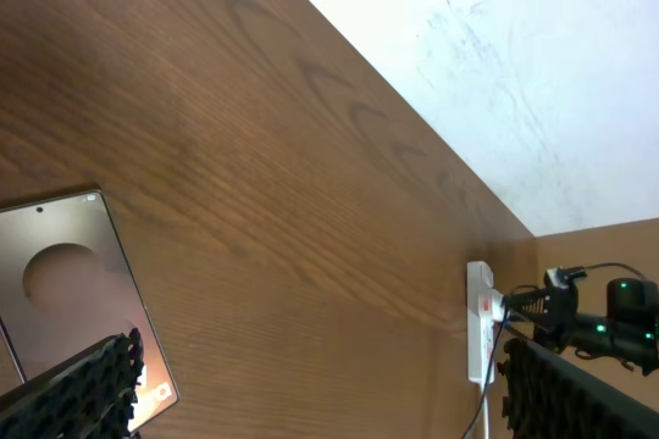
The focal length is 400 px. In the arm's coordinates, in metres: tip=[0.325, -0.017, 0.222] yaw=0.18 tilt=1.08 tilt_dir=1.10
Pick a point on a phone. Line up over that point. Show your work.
Phone: pixel (44, 248)
Where the gripper would land: (48, 350)
Gap right in the image: about -0.016 m
Gap up in the image: about 0.061 m
Image right, in the arm's axes = (cos(yaw), sin(yaw)) = (cos(0.18), sin(0.18)) = (0.984, 0.179)
Image up, in the arm's axes = (-sin(yaw), cos(yaw)) = (-0.179, 0.984)
Move = gap right * image right + gap up * image up = -0.016 * (0.984, 0.179) + 0.061 * (-0.179, 0.984) = (-0.027, 0.057) m
Target = tip + move = (0.325, -0.017) + (-0.027, 0.057) = (0.298, 0.040) m
Length of the move = sqrt((-0.027)^2 + 0.057^2) = 0.063 m
Already lined up (within 0.02 m)? 0.063 >= 0.02, so no
